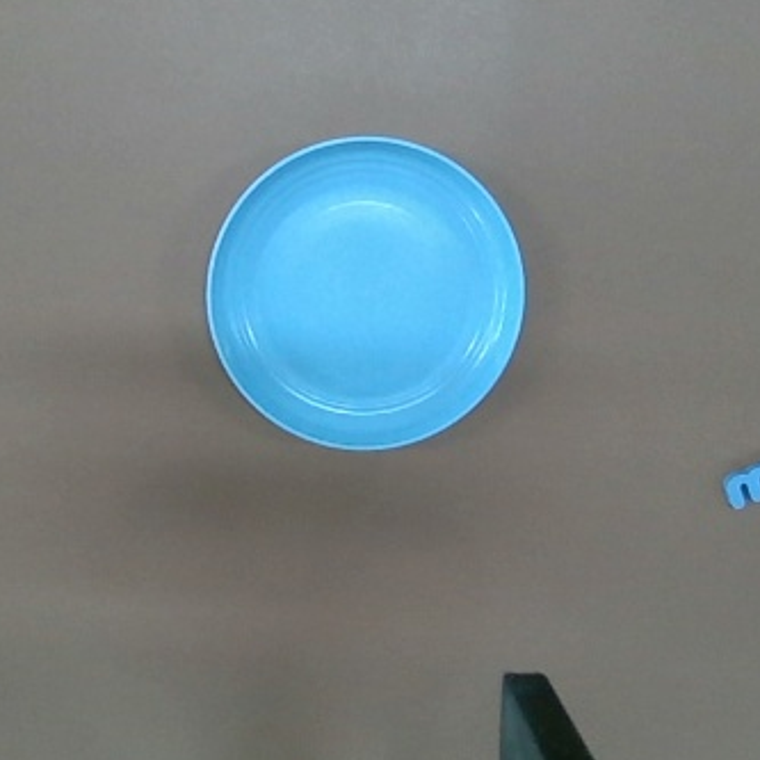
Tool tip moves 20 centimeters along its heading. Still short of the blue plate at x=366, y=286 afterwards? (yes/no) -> Yes
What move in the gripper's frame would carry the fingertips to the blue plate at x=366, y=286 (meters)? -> Right: 0.052 meters, up: 0.073 meters and forward: 0.412 meters
